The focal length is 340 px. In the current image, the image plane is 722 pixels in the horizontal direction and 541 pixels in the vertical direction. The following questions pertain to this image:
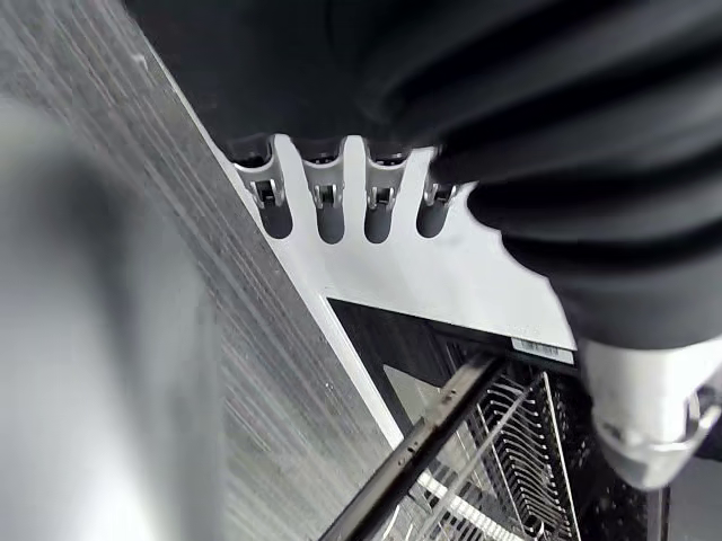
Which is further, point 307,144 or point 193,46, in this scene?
point 307,144

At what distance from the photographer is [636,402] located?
7.6 centimetres

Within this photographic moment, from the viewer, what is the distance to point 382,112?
6.7cm

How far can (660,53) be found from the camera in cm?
3.8

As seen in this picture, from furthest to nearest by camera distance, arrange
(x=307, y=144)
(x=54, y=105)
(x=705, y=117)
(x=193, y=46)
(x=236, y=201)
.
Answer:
(x=236, y=201) → (x=54, y=105) → (x=307, y=144) → (x=193, y=46) → (x=705, y=117)

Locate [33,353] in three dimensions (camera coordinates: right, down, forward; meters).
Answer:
(-0.170, 0.038, 0.169)

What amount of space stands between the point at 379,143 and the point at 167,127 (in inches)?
25.07

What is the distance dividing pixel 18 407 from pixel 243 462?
26.26 inches

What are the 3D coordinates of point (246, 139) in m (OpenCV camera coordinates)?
(-0.033, -0.036, 0.089)

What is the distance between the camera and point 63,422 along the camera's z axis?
0.544ft

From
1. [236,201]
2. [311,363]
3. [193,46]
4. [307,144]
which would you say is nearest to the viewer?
[193,46]

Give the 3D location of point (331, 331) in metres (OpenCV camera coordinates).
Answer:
(-0.099, 0.131, 0.828)

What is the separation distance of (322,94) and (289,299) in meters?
0.721

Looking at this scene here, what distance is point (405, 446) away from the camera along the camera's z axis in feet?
1.416

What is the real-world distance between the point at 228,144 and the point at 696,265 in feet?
0.345

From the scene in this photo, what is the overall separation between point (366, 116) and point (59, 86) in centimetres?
69.1

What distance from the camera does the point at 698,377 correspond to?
0.068m

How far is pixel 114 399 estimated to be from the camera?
197mm

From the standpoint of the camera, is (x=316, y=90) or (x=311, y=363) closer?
(x=316, y=90)

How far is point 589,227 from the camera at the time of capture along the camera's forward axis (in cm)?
5.5

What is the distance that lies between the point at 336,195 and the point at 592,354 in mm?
123

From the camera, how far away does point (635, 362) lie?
0.068 metres
